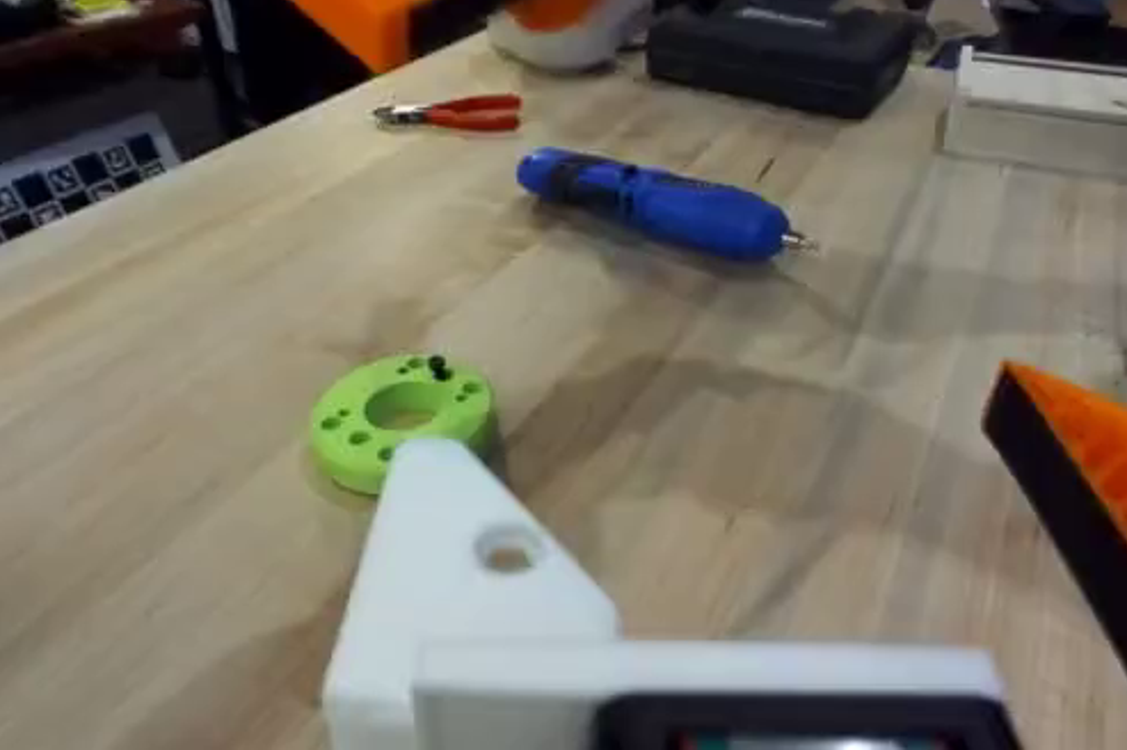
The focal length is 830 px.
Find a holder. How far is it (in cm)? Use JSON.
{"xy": [467, 593], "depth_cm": 12.7}
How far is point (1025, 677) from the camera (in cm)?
31.8
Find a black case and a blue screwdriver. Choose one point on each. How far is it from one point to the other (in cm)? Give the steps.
Black case: pixel (776, 51), depth ≈ 76.3 cm
Blue screwdriver: pixel (659, 202), depth ≈ 55.7 cm
Gap in the image plane ≈ 21.1 cm
Depth gap = 76.3 - 55.7 = 20.6 cm
Total distance = sqrt(gap in the image plane^2 + depth gap^2) = sqrt(21.1^2 + 20.6^2) = 29.5 cm
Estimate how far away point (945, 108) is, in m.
0.800
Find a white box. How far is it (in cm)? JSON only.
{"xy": [1073, 110], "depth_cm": 66.2}
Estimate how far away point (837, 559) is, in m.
0.362
